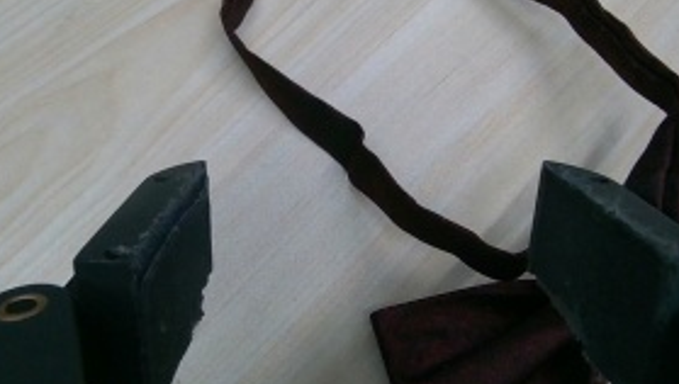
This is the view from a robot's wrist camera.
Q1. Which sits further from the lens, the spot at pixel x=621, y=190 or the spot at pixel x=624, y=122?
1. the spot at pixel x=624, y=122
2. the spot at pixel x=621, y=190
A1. 1

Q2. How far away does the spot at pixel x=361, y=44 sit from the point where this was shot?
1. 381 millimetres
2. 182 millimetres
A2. 2

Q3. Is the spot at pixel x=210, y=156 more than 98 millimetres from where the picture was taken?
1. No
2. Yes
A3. 2

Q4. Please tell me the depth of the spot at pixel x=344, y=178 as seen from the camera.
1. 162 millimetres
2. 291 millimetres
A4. 1

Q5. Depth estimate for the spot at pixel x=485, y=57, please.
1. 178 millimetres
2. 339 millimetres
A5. 1

